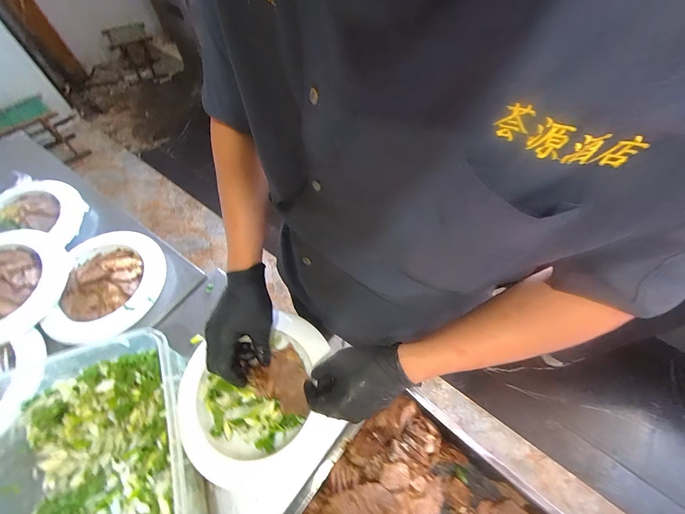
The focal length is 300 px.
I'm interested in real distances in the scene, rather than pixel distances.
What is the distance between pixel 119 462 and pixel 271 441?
262 mm

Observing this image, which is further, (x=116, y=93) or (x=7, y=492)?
(x=116, y=93)

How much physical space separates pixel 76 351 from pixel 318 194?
46.1 centimetres

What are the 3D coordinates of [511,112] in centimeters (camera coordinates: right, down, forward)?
(10.4, -8.9, 18.1)

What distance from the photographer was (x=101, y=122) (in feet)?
5.032

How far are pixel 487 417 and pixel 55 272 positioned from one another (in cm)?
149.1

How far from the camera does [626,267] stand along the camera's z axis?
24.1 centimetres

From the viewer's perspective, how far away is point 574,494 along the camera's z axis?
1.198 m

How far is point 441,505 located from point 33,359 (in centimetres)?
77.4

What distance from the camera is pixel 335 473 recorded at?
0.464 metres

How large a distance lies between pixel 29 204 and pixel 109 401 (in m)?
0.448

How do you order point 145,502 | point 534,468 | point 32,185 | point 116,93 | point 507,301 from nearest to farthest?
point 507,301 → point 145,502 → point 32,185 → point 534,468 → point 116,93

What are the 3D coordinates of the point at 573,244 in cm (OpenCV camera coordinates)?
(17.0, -0.9, 21.7)

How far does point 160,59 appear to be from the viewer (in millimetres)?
1949

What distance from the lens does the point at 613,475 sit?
1.241 m

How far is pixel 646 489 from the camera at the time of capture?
4.008 feet

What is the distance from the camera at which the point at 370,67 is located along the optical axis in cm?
21.4

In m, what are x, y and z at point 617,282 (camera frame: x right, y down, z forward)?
(0.237, 0.022, 0.254)

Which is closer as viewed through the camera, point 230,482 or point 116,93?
point 230,482

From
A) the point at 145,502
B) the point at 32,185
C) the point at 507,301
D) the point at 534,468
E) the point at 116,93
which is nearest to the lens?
the point at 507,301

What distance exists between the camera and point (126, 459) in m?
0.472

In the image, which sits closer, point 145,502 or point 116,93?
point 145,502

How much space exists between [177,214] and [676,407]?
252.6cm
